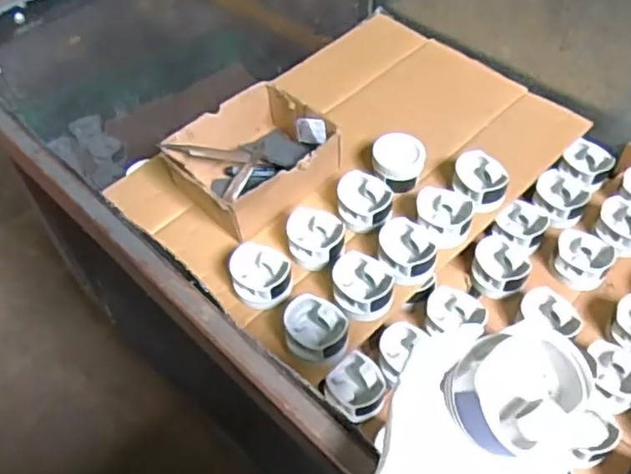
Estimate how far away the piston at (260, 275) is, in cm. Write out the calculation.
Endpoints: (258, 243), (258, 309)
True size ~ 8.6 cm
Size in the image = 309 - 243 = 66 px
Focal length ~ 620 px
Distance = focal length * true size / size in the image = 620 * 8.6 / 66 = 80.8 cm
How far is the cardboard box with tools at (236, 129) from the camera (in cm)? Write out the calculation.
Endpoints: (191, 200), (316, 110)
True size ~ 22.2 cm
Size in the image = sqrt((316 - 191)**2 + (200 - 110)**2) = 154 px
Distance = focal length * true size / size in the image = 620 * 22.2 / 154 = 89.4 cm
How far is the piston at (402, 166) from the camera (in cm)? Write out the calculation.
Endpoints: (398, 132), (398, 192)
True size ~ 8.8 cm
Size in the image = 192 - 132 = 60 px
Distance = focal length * true size / size in the image = 620 * 8.8 / 60 = 90.9 cm
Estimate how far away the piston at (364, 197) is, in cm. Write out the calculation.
Endpoints: (361, 171), (361, 233)
True size ~ 8.8 cm
Size in the image = 233 - 171 = 62 px
Distance = focal length * true size / size in the image = 620 * 8.8 / 62 = 88.0 cm
